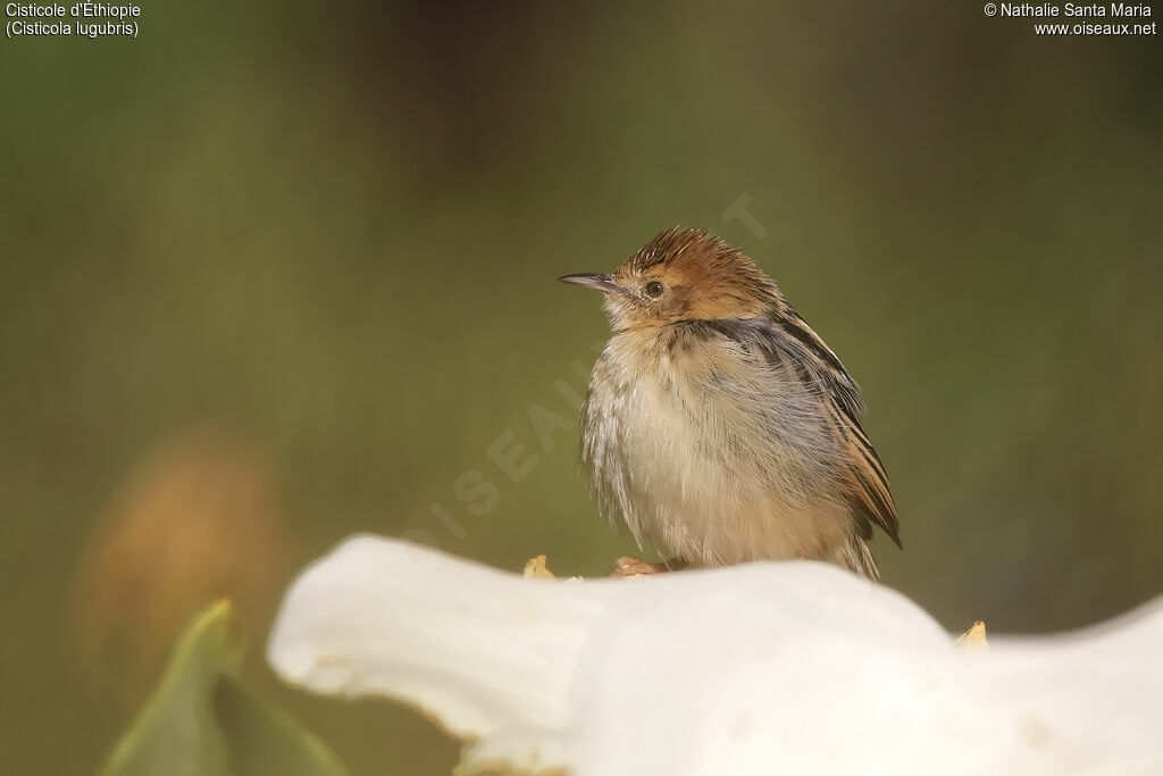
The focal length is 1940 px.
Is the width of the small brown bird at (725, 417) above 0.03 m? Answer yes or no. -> Yes.
